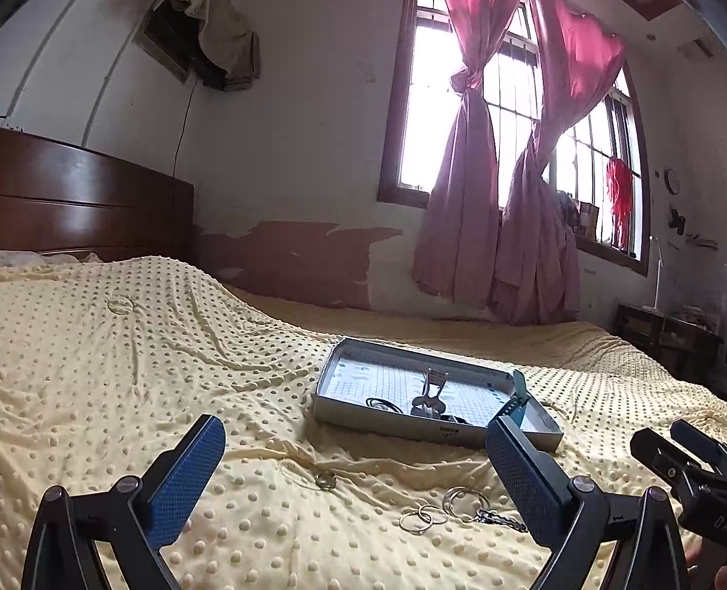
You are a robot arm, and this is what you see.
So how far away from us is point (358,331) in this picture?
Answer: Its depth is about 42.1 inches.
Can you estimate how far point (523,547) is from point (426,171)?
Answer: Around 57.2 inches, point to point.
Please verify whether the lens is less than 22 inches from point (592,147). (Y/N)
Answer: N
Which is nearer to us in this shot, point (182,237) or point (426,171)?
Answer: It's point (182,237).
depth check: point (523,547) beyond point (556,480)? (Y/N)
Answer: Y
Give me the range from the camera to point (205,290).
Answer: I'd estimate 24.1 inches.
